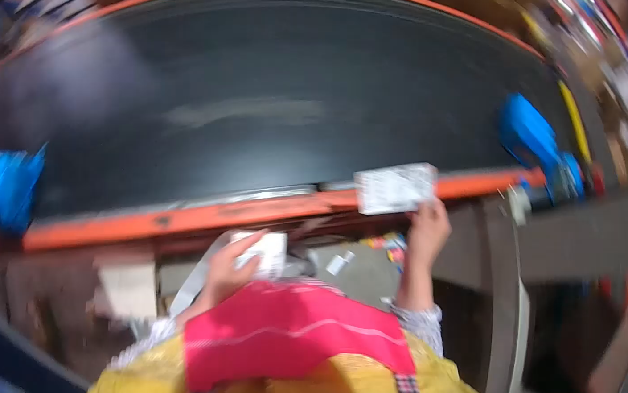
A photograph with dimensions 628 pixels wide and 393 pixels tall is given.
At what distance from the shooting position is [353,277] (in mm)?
1361

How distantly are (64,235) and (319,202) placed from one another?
0.641 metres

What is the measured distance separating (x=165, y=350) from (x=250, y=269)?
0.589 ft

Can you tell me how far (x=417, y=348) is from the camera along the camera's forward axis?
0.844ft

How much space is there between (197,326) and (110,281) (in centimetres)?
119.3

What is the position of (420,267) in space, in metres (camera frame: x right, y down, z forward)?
(0.173, 0.109, 0.403)

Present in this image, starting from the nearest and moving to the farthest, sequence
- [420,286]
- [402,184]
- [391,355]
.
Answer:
[391,355] < [420,286] < [402,184]

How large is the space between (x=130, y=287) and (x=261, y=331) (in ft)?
3.848

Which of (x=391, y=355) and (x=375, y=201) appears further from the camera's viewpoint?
(x=375, y=201)

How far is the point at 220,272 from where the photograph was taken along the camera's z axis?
1.121ft

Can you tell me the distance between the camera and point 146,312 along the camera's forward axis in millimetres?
1043

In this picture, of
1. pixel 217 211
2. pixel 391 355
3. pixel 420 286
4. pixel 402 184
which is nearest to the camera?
pixel 391 355

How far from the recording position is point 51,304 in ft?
3.351

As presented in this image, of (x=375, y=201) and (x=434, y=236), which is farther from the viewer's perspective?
(x=375, y=201)

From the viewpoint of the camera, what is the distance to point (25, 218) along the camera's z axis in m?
0.406

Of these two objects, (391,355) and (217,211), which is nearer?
(391,355)

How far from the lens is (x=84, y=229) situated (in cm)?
47.2

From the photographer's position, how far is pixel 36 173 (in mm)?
441

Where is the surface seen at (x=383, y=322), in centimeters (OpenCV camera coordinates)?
(8.7, 14.5, 29.0)

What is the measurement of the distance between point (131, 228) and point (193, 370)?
0.440 metres

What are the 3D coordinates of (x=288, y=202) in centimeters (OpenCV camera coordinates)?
(-5.6, 1.4, 60.9)

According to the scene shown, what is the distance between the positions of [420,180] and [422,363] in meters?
0.295

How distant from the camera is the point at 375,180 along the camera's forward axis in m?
0.446
